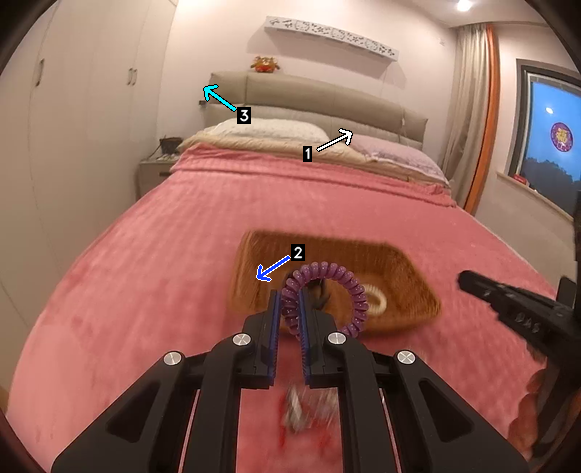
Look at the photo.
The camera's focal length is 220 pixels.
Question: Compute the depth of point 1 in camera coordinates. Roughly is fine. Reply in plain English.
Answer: Around 1.4m.

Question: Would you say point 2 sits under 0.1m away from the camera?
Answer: no

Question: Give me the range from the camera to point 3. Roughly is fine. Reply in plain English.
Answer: It's 1.4m away.

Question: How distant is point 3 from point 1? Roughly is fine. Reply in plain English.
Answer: Somewhere around 1.2m.

